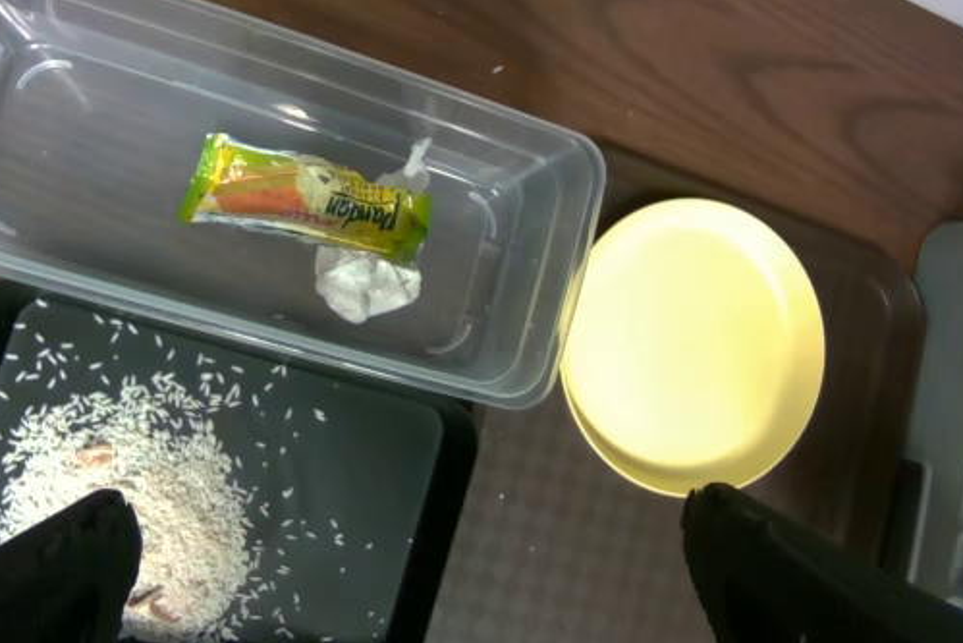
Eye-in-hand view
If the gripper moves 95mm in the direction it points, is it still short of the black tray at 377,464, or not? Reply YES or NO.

YES.

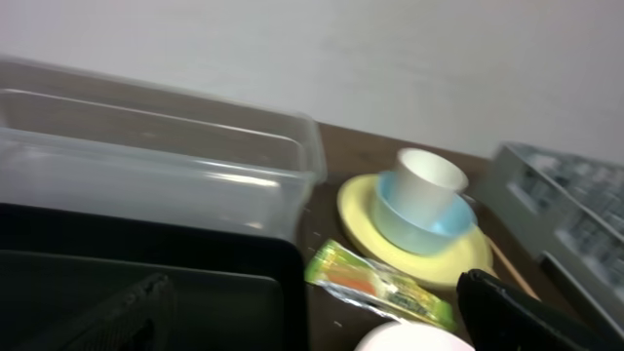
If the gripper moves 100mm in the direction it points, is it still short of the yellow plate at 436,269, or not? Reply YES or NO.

YES.

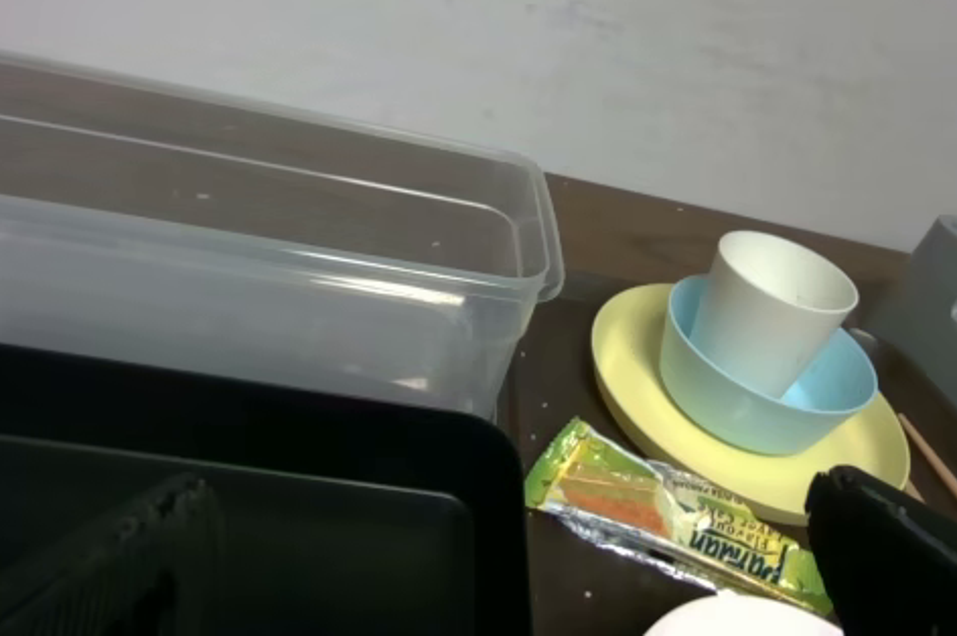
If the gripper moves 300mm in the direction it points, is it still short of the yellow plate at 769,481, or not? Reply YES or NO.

NO.

